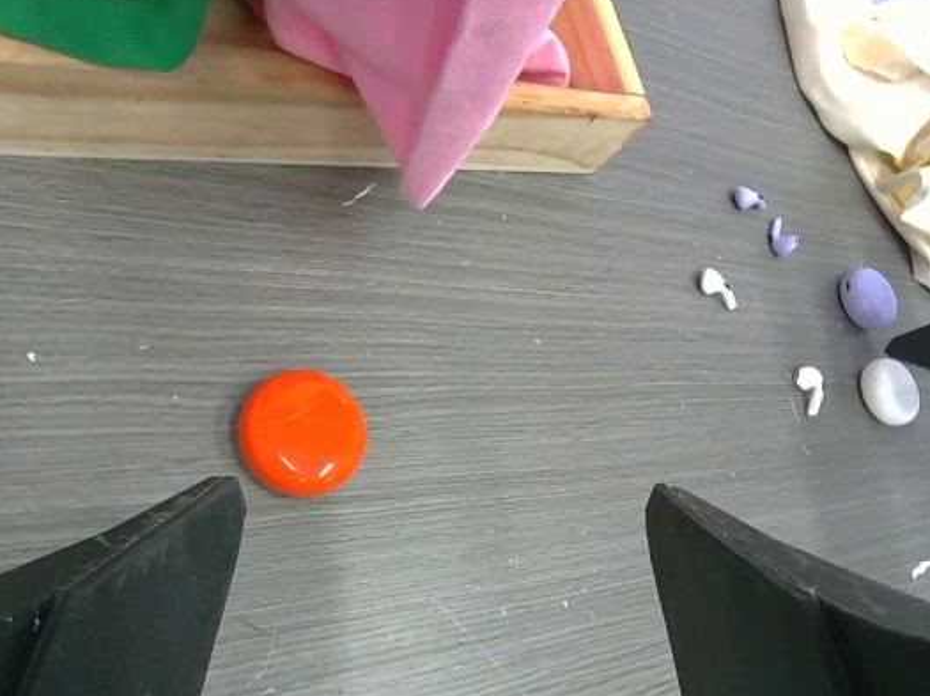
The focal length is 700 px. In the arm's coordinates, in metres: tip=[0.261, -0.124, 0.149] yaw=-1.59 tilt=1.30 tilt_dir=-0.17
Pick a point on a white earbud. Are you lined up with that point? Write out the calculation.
White earbud: pixel (808, 378)
Spot straight below the gripper: (269, 576)
Error right in the image ≈ 0.337 m
Error up in the image ≈ 0.154 m
Image right, in the arm's axes = (cos(yaw), sin(yaw)) = (cos(-1.59), sin(-1.59)) = (-0.019, -1.000)
Image up, in the arm's axes = (-sin(yaw), cos(yaw)) = (1.000, -0.019)
Move = error right × image right + error up × image up = 0.337 × (-0.019, -1.000) + 0.154 × (1.000, -0.019) = (0.148, -0.340) m
Target = tip + move = (0.261, -0.124) + (0.148, -0.340) = (0.409, -0.464) m
Length of the move = √(0.148² + (-0.340)²) = 0.371 m
Lined up (within 0.02 m)? 0.371 ≥ 0.02, so no
